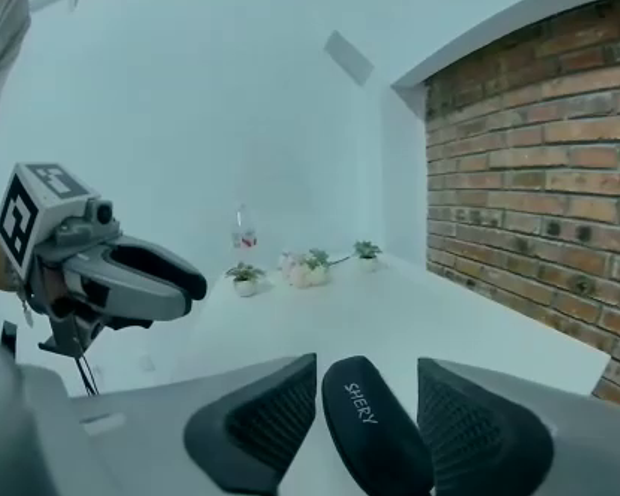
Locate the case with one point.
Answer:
(371, 436)

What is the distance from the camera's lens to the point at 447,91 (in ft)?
1.975

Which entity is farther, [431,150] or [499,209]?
[431,150]

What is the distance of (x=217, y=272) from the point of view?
0.877 meters

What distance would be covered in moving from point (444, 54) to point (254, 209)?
2.663 feet

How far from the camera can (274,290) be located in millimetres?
588

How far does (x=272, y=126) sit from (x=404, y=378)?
0.886 metres

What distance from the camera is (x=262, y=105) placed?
79.7cm

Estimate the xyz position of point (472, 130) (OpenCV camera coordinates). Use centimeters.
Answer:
(48.2, -37.5, 53.8)

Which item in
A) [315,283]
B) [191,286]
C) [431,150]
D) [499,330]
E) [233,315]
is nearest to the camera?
[191,286]

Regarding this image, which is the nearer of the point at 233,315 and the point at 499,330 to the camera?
the point at 499,330

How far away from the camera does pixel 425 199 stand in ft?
2.670

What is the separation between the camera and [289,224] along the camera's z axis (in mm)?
892

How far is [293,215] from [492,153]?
714 millimetres

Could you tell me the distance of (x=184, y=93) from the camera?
744mm

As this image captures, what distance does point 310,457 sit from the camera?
0.175 m

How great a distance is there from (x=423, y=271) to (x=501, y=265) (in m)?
0.237

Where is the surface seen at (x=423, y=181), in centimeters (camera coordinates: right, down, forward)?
(43.7, -26.9, 79.8)
